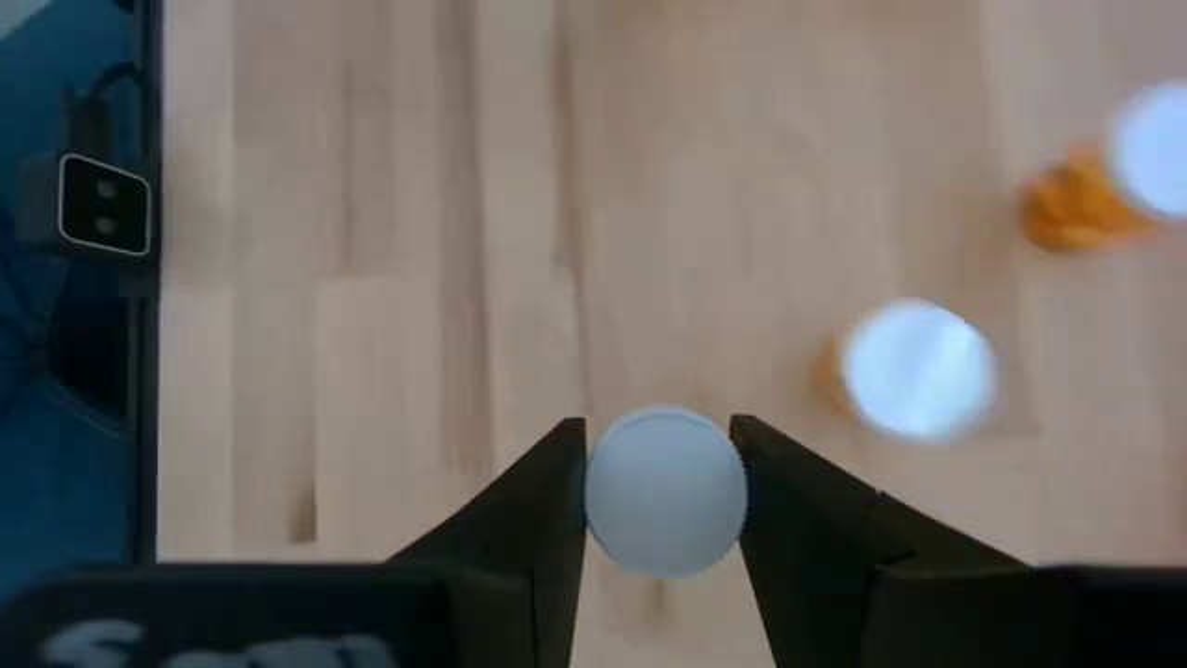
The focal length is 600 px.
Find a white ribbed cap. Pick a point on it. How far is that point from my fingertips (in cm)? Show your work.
Where the fingertips would meet: at (653, 440), depth ≈ 10.9 cm
White ribbed cap: at (664, 475), depth ≈ 9.4 cm
Forward = object depth − fingertip depth = 9.4 − 10.9 = -1.5 cm
Right of the fingertips ≈ 0.0 cm
Down from the fingertips ≈ 0.3 cm
Distance = √(forward² + right² + down²) = √((-1.5)² + 0.0² + 0.3²) = 1.5 cm
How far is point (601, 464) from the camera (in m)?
0.10
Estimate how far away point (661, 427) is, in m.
0.10
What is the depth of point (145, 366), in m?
0.32
